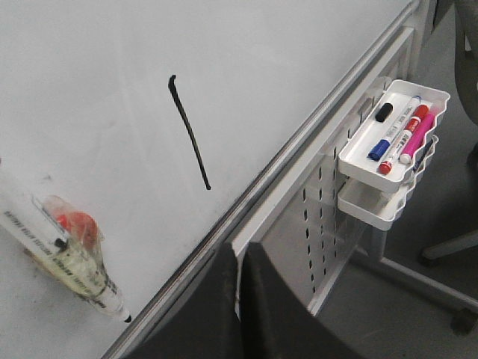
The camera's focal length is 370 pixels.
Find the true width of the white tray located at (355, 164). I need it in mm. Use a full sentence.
The physical width of the white tray located at (355, 164) comes out to 90 mm.
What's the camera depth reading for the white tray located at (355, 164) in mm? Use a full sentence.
Measured from the camera, the white tray located at (355, 164) is 490 mm away.
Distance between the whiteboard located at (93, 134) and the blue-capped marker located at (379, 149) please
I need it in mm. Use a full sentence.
The blue-capped marker located at (379, 149) lies at a distance from the whiteboard located at (93, 134) of about 423 mm.
